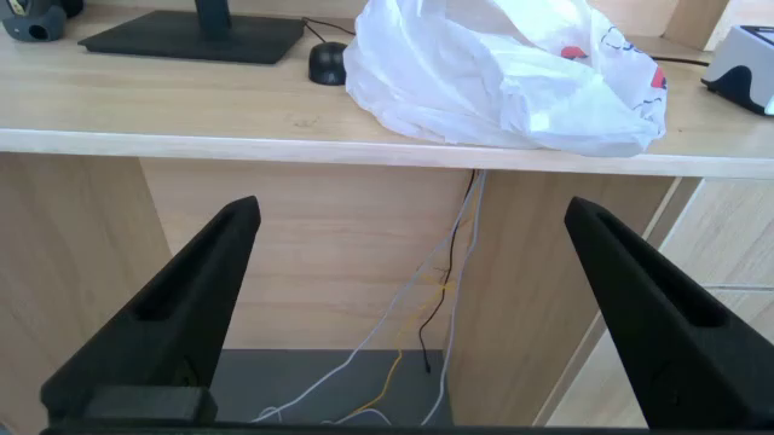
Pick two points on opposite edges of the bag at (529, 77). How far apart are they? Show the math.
Actual span ≈ 30.5 cm
Opposite edges: (347, 77), (664, 77)
Span in the image = 664 − 347 = 317 px
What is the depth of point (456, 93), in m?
0.282
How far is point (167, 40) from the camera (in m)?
0.483
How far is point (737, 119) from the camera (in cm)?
40.4
